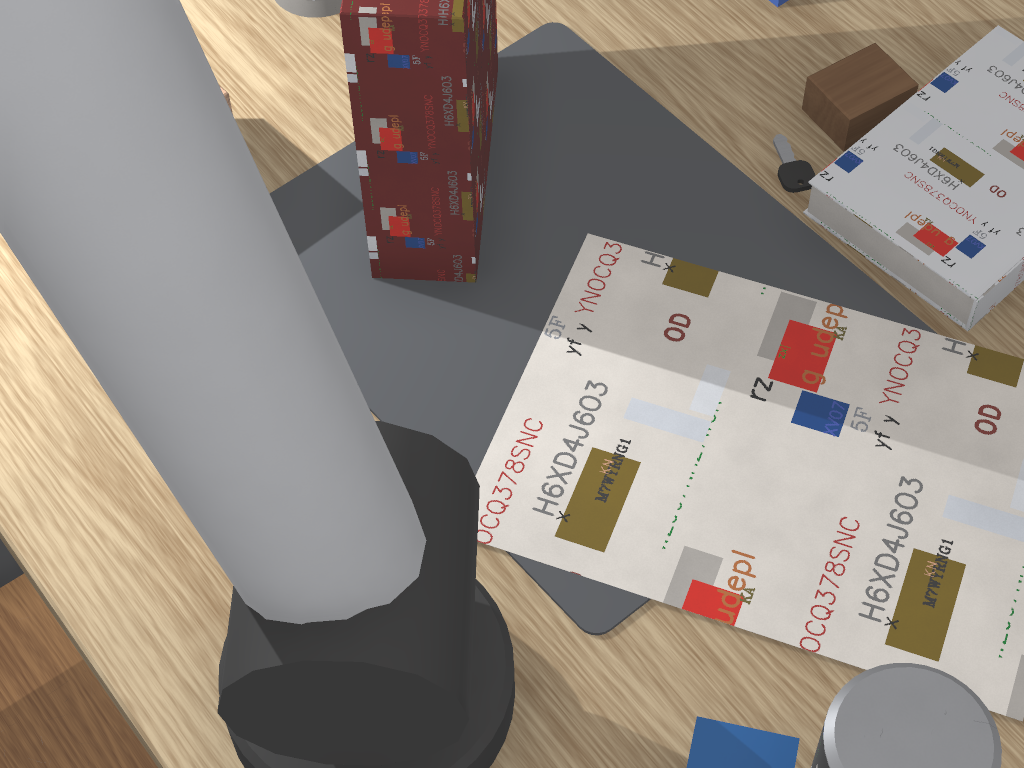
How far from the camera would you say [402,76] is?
92.4 centimetres

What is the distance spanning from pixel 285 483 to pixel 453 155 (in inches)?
12.86

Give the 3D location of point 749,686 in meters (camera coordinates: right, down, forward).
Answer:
(0.116, 0.148, 0.919)

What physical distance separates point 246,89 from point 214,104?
586mm

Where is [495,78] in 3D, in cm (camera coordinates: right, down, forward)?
(-1.0, -18.3, 113.1)

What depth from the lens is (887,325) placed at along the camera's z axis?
1037 mm

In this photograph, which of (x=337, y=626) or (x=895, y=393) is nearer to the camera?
(x=337, y=626)

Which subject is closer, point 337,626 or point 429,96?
point 337,626

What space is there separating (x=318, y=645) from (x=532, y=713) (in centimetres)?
18.3

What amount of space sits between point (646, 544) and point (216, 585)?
220 millimetres

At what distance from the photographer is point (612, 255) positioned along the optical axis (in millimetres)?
1067

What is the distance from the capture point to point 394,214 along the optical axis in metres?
1.012

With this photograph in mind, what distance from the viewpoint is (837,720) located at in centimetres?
78.9

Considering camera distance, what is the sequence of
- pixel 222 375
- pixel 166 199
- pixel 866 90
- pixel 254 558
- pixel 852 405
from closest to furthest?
pixel 166 199, pixel 222 375, pixel 254 558, pixel 852 405, pixel 866 90

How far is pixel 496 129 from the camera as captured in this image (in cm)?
112.3

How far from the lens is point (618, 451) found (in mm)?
993

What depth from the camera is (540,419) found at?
100.5 centimetres
